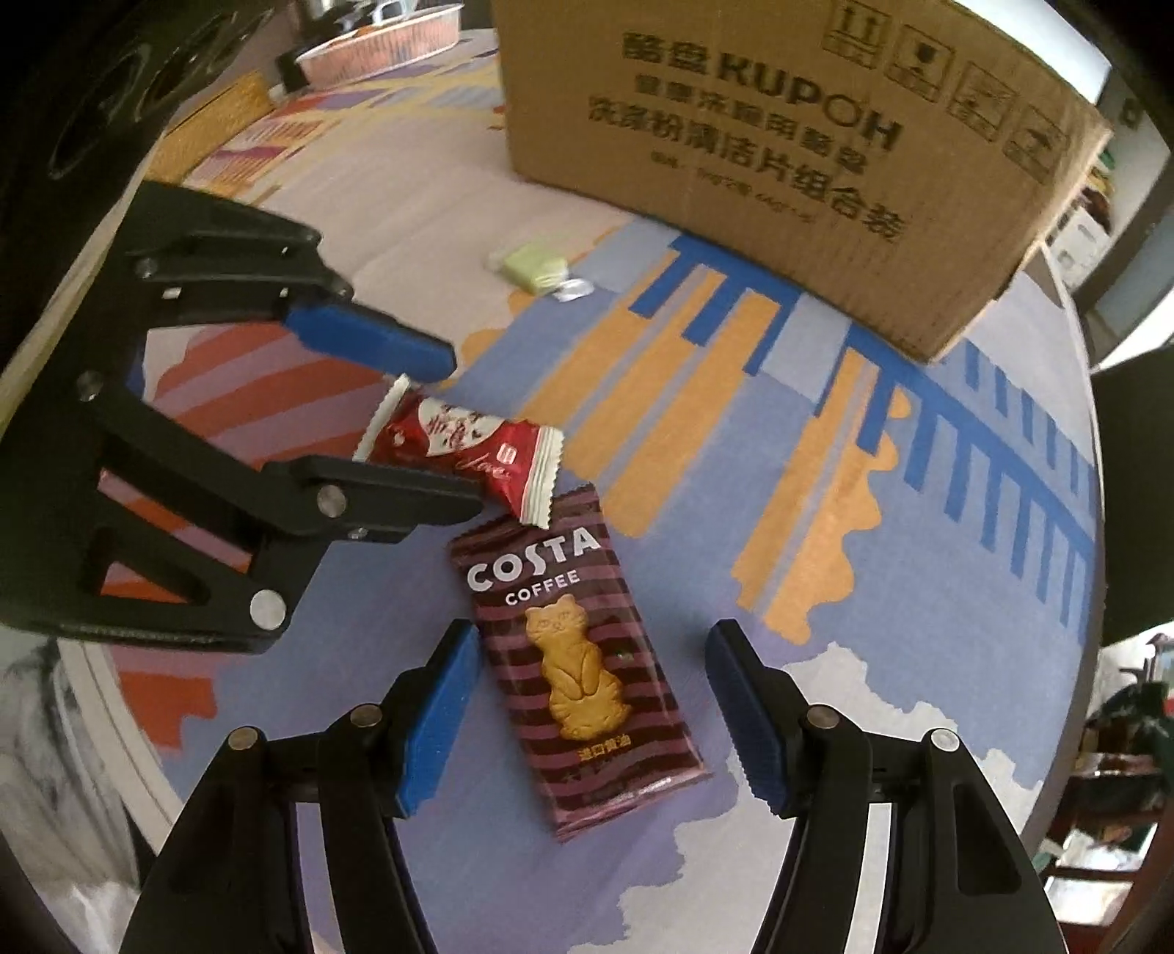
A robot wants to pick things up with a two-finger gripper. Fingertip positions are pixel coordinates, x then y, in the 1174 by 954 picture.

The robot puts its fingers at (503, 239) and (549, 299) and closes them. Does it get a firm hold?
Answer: No

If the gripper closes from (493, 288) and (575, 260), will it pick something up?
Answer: Yes

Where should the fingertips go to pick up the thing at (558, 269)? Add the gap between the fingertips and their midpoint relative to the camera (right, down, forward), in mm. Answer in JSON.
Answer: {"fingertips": [[507, 305], [577, 257]], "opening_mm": 39, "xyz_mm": [-20, -91, 165]}

